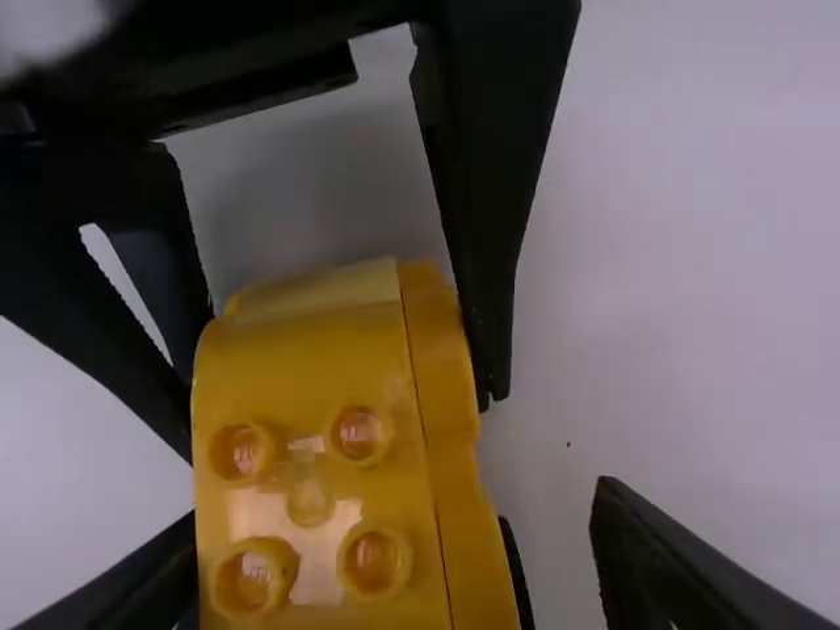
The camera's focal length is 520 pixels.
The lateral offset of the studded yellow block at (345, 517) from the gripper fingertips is 0.4 inches left.
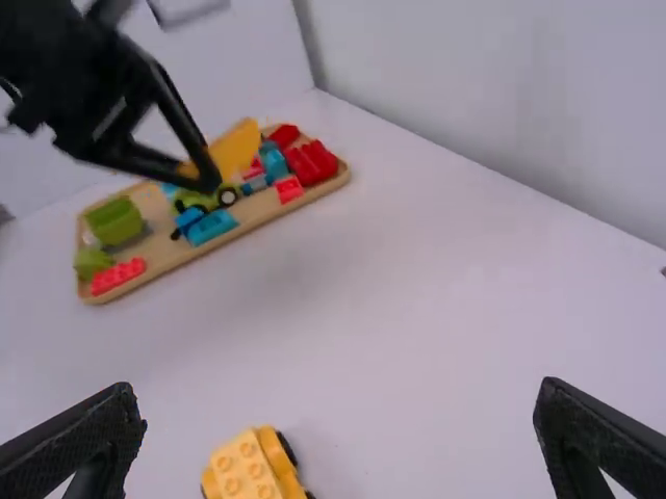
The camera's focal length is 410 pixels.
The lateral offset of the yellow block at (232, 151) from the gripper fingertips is 2.7 inches left.
